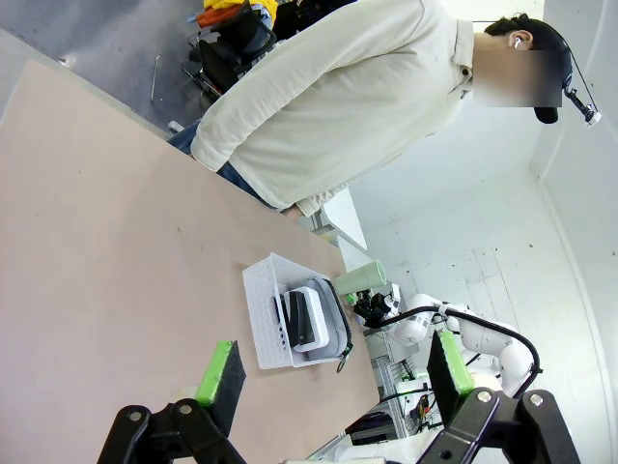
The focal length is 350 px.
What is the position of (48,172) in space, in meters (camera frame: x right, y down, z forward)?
(-0.311, -0.077, 0.333)

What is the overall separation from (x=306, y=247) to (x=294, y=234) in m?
0.069

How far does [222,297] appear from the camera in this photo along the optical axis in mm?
580

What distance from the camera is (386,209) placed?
402.8cm

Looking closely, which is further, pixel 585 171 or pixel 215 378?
pixel 585 171

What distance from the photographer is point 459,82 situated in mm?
697

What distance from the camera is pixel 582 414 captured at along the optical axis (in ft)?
7.670

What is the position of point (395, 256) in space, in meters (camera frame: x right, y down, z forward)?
(1.014, 0.227, 4.017)

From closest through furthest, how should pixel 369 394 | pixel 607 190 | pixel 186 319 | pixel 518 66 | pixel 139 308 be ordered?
pixel 139 308 → pixel 186 319 → pixel 518 66 → pixel 369 394 → pixel 607 190

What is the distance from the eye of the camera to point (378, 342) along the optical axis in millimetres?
2323

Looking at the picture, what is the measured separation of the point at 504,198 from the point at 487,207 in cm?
24.1

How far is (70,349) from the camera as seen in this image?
295 millimetres

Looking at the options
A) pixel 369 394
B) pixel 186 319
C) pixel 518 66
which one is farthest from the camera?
pixel 369 394

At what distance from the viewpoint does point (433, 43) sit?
602mm

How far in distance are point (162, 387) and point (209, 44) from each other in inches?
90.43

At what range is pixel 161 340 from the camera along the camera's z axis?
421 millimetres

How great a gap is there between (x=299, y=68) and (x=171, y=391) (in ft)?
1.874

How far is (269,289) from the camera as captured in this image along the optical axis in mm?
622

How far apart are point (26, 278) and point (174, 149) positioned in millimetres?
380

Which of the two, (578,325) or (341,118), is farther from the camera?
(578,325)

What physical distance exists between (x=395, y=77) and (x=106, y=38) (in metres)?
2.047

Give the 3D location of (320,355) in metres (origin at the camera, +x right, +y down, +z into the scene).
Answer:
(0.025, 0.262, 0.749)

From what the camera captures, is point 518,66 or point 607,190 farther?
point 607,190
